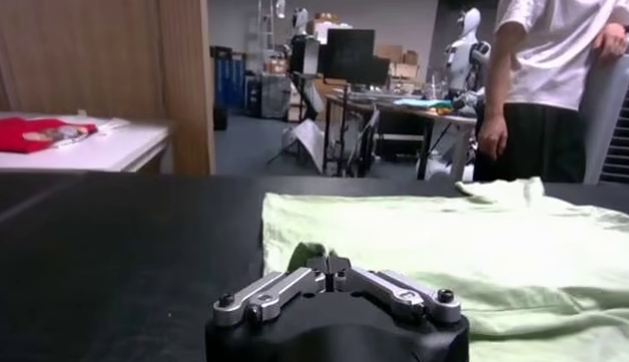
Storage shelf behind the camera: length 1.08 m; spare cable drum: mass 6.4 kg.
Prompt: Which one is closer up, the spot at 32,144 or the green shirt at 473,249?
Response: the green shirt at 473,249

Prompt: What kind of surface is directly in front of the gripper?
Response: A black tabletop.

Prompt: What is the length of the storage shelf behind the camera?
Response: The storage shelf is 1.08 m long.

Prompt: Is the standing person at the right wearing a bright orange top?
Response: No, the person's top is white.

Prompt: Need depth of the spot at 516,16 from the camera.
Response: about 1.049 meters

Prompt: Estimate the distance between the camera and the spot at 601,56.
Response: about 1.066 meters

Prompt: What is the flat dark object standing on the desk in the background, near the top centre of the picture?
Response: A computer monitor.

